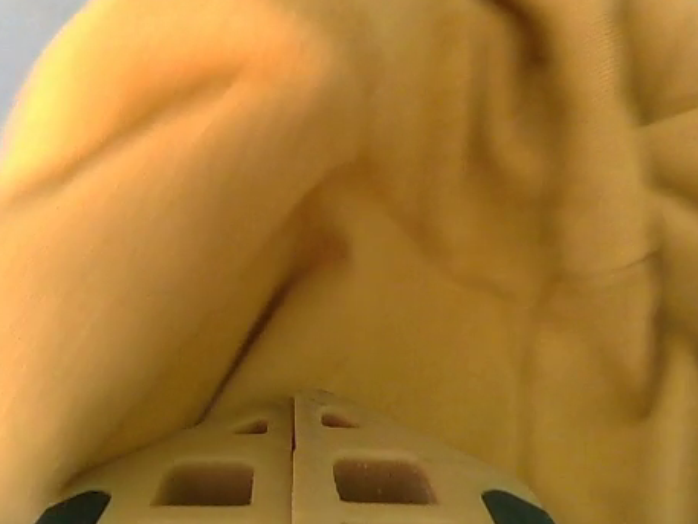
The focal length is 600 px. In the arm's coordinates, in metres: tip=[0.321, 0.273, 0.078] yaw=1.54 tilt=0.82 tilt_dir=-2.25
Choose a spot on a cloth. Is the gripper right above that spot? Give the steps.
Cloth: pixel (315, 152)
Going straight down, the gripper lands at: (297, 422)
Gap right in the image ≈ 0.012 m
Gap up in the image ≈ 0.041 m
Image right, in the arm's axes = (cos(yaw), sin(yaw)) = (cos(1.54), sin(1.54)) = (0.031, 1.000)
Image up, in the arm's axes = (-sin(yaw), cos(yaw)) = (-1.000, 0.031)
Move = gap right * image right + gap up * image up = 0.012 * (0.031, 1.000) + 0.041 * (-1.000, 0.031) = (-0.041, 0.013) m
Target = tip + move = (0.321, 0.273) + (-0.041, 0.013) = (0.280, 0.286) m
Length of the move = sqrt((-0.041)^2 + 0.013^2) = 0.043 m
Lined up (within 0.02 m)? 0.043 >= 0.02, so no
